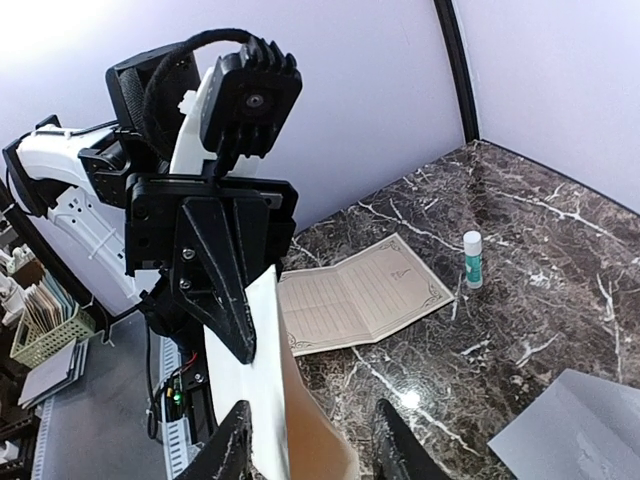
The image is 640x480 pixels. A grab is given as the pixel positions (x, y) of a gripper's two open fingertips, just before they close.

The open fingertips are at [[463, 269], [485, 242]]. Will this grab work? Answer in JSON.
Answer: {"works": true}

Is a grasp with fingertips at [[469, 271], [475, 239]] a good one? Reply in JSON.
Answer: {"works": true}

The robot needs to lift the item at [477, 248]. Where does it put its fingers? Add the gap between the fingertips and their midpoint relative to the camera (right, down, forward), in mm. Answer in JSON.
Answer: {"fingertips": [[457, 256], [489, 254]], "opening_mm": 44, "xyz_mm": [215, 19, 418]}

